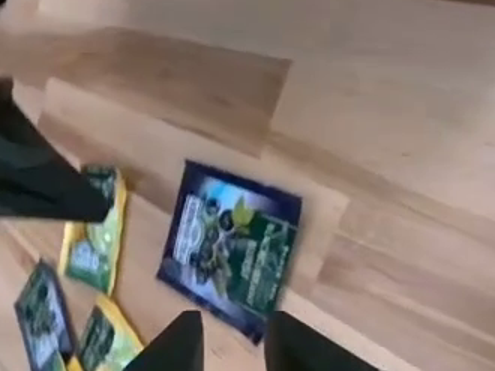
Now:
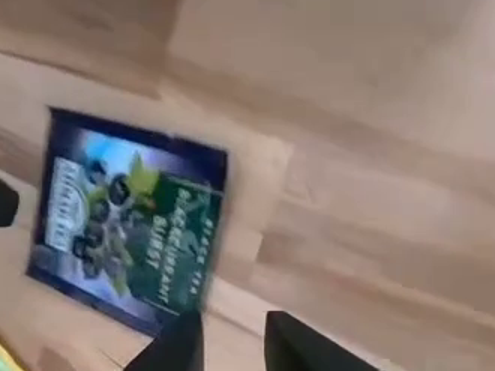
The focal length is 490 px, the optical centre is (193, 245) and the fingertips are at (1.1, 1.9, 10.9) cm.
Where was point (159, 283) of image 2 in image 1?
[248, 290]
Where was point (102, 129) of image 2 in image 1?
[220, 177]
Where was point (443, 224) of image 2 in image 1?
[453, 261]
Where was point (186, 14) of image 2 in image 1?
[284, 98]
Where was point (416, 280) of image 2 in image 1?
[431, 301]
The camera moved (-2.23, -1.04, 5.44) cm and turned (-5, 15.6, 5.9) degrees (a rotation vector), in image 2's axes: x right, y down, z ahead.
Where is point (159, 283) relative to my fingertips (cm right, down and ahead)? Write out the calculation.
Match in image 1: (248, 290)
Lens distortion: small
Corrected for the turn = (248, 290) rotated by (5, -15.6, -5.9) degrees = (116, 248)
Parallax in x = 116 − 159 = -43 px
Pixels from centre = 116 − 193 = -77 px
Depth = (focal length × move right − pixels from centre × move ahead) ÷ parallax = (490 × (-2.23) − (-77) × 5.44) ÷ (-43) = (-1092.7 − (-418.88)) ÷ (-43) = -673.82 ÷ (-43) = 15.7 cm
Right of the camera = (x − centre x) × depth ÷ focal length = (159 − 193) × 15.7 ÷ 490 = -1.1 cm
Down from the camera = (y − centre y) × depth ÷ focal length = (283 − 245) × 15.7 ÷ 490 = 1.2 cm
Offset = (right, down, depth) − fingertips = (-1.1, 1.2, 15.7) − (1.1, 1.9, 10.9) = (-2.2, -0.7, 4.8) cm
Between the fingers? no
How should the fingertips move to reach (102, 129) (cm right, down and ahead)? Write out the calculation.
Match in image 1: (220, 177)
Lens distortion: small
Corrected for the turn = (220, 177) rotated by (5, -15.6, -5.9) degrees = (74, 135)
Parallax in x = 74 − 102 = -28 px
Pixels from centre = 74 − 193 = -119 px
Depth = (focal length × move right − pixels from centre × move ahead) ÷ parallax = (490 × (-2.23) − (-119) × 5.44) ÷ (-28) = (-1092.7 − (-647.36)) ÷ (-28) = -445.34 ÷ (-28) = 15.9 cm
Right of the camera = (x − centre x) × depth ÷ focal length = (102 − 193) × 15.9 ÷ 490 = -3.0 cm
Down from the camera = (y − centre y) × depth ÷ focal length = (129 − 245) × 15.9 ÷ 490 = -3.8 cm
Offset = (right, down, depth) − fingertips = (-3.0, -3.8, 15.9) − (1.1, 1.9, 10.9) = (-4.1, -5.7, 5.0) cm
Between the fingers? no
